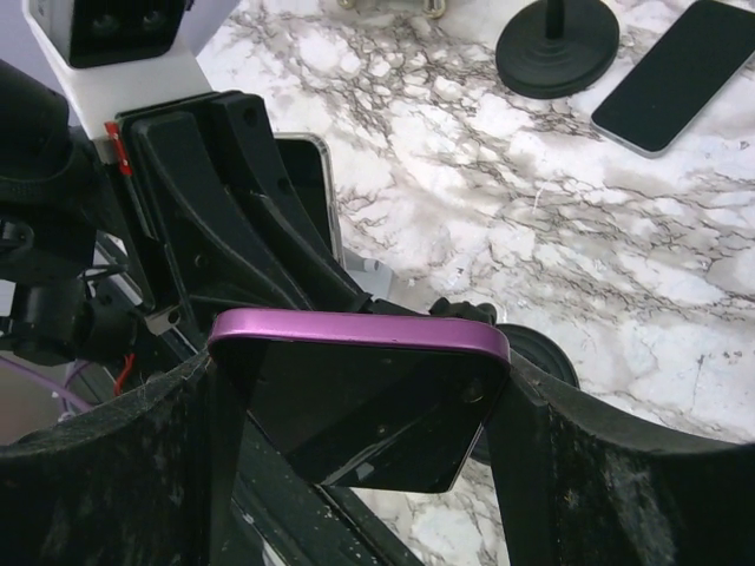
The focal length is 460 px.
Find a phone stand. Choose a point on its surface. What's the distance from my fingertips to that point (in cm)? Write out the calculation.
Where the fingertips would meet: at (362, 347), depth ~ 14.9 cm
Phone stand: at (557, 47), depth ~ 42.5 cm
Ahead = object depth - fingertip depth = 42.5 - 14.9 = 27.6 cm
Right of the fingertips ~ 16.9 cm
Down from the fingertips ~ -24.1 cm
Distance = sqrt(ahead**2 + right**2 + down**2) = sqrt(27.6**2 + 16.9**2 + (-24.1)**2) = 40.4 cm
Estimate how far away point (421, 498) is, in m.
0.37
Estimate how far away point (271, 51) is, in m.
0.60
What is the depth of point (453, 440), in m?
0.14
